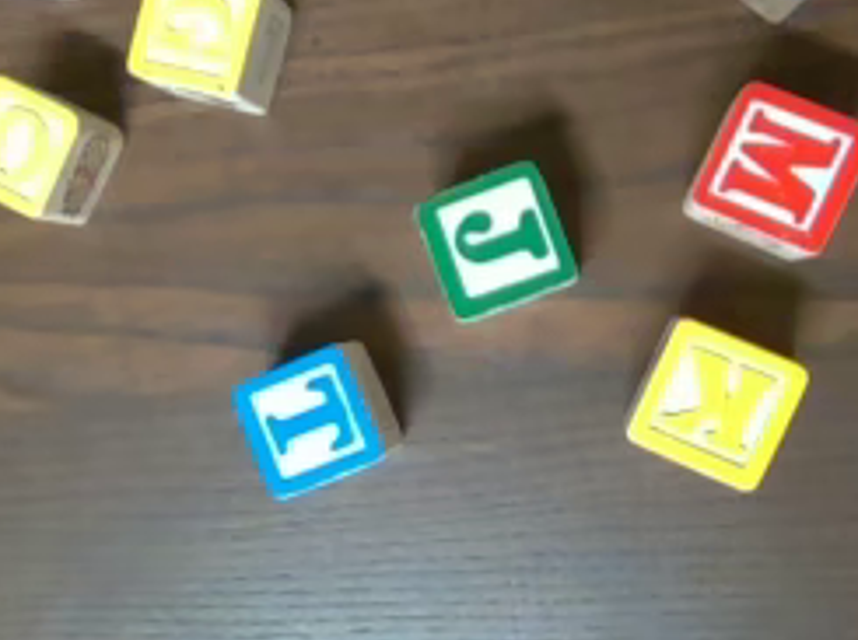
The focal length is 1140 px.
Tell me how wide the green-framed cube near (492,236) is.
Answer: Roughly 30 mm.
